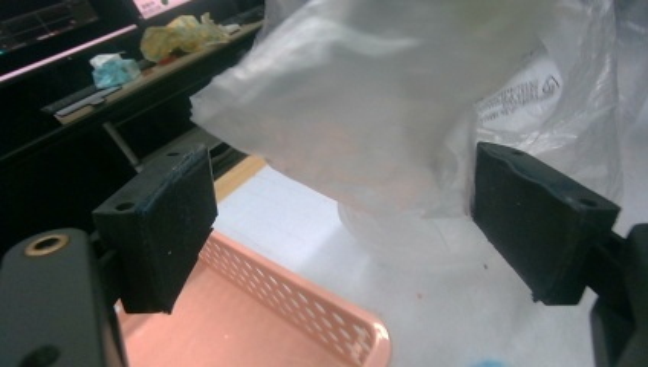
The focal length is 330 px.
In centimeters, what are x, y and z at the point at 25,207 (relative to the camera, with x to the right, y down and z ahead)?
(-121.0, 9.5, 133.2)

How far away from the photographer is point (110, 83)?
128.7 centimetres

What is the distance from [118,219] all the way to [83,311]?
2.2 centimetres

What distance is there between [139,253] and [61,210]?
5.710 feet

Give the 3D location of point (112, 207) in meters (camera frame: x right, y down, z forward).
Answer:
(-0.044, 0.005, 0.069)

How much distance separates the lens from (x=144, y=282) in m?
0.07

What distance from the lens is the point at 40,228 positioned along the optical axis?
4.527ft

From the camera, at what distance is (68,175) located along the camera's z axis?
140.8 centimetres

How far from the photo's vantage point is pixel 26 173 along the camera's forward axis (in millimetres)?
1314

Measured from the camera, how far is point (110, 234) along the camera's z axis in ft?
0.23

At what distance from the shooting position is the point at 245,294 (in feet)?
1.34

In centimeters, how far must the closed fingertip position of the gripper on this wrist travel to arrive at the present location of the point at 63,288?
7.5

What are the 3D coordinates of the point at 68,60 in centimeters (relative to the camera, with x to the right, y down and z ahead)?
(-99.2, -47.8, 127.3)

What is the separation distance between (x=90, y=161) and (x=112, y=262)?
1.71 meters

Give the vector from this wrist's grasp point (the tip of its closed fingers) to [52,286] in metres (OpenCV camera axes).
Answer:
(-0.050, 0.022, -0.053)

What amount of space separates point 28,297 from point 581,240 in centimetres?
10.3

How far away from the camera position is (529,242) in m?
0.08

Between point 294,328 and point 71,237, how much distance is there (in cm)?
33.5

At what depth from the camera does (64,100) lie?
3.957 feet
